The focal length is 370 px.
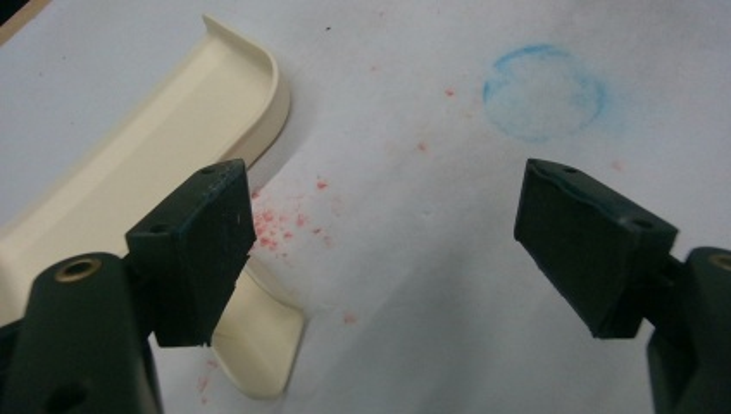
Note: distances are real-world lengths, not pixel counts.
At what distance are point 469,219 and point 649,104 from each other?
79 millimetres

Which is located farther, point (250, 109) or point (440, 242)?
point (250, 109)

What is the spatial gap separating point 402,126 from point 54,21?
31.8 cm

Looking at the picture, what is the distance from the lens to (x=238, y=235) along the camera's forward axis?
0.317 ft

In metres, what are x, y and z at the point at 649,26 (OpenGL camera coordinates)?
(0.115, 0.073, -0.149)

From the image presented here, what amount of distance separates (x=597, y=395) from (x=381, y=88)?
0.14m

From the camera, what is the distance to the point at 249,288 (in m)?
0.15

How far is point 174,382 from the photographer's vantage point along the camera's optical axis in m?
0.14

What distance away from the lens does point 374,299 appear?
0.14 m

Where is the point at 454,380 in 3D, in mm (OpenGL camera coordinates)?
(29, -55, -117)

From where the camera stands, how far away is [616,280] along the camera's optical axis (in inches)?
2.83

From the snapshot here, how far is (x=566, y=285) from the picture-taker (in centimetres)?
8.6

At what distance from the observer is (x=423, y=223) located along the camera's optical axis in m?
0.14

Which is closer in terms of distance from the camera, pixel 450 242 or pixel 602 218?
pixel 602 218

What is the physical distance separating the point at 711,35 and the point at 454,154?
0.10 metres

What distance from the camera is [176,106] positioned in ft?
0.69

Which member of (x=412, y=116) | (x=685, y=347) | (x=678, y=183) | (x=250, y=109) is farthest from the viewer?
(x=250, y=109)

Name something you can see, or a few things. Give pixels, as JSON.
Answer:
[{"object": "pale blue ring stain", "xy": [543, 92]}]
